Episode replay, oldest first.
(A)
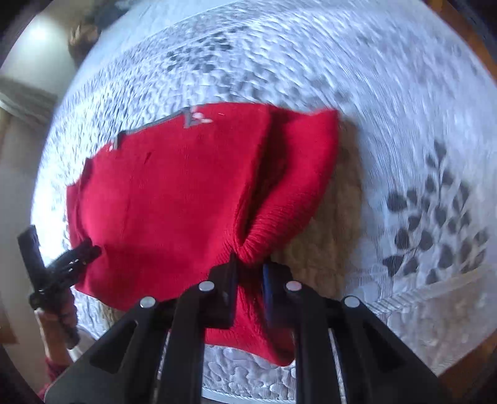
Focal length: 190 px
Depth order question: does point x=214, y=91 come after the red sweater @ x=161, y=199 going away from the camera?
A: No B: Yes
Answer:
B
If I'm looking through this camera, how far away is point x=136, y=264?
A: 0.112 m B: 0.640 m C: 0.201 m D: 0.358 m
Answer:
C
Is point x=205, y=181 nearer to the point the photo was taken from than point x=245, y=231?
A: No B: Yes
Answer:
A
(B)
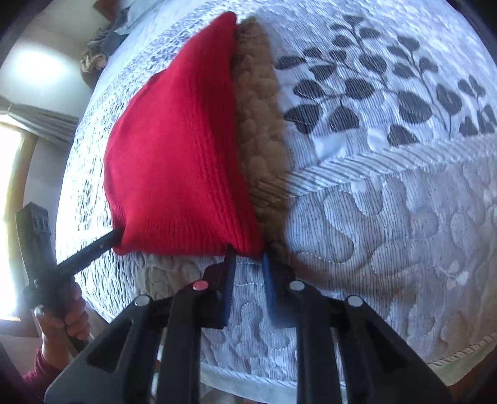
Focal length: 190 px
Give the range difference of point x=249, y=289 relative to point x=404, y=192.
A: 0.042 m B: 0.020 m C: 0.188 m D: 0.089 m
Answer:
A
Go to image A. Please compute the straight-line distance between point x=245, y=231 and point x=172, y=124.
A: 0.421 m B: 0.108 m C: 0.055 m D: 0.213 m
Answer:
D
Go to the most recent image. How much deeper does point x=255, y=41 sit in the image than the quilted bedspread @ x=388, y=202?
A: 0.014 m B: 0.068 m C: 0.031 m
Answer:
B
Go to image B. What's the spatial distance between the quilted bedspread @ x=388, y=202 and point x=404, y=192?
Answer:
0.013 m
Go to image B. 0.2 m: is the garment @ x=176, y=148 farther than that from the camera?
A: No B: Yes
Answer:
A
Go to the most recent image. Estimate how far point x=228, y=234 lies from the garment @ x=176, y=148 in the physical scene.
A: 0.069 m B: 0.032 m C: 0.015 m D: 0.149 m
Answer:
A
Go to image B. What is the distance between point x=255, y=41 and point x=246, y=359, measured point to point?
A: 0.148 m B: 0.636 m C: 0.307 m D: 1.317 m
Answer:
C
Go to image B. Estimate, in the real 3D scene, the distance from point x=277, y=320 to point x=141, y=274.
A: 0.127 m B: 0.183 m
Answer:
B
